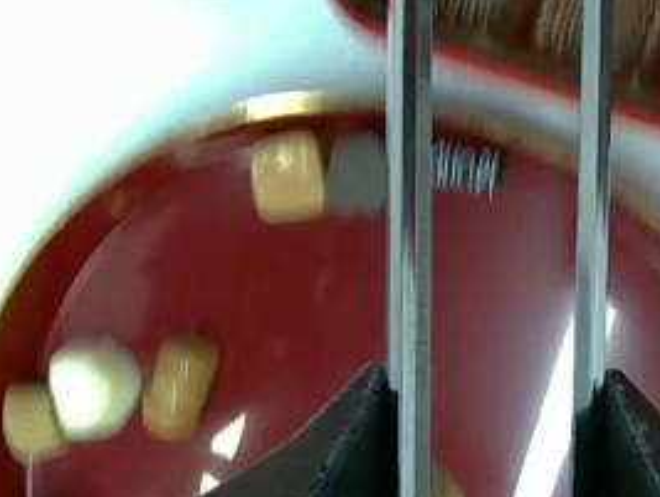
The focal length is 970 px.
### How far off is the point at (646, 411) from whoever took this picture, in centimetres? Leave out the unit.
11.6

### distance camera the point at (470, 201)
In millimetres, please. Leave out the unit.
312

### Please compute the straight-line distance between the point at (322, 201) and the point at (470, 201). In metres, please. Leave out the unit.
0.048

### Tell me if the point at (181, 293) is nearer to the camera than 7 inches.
no

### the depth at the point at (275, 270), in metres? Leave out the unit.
0.341

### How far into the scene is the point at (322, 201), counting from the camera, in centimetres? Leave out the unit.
32.1

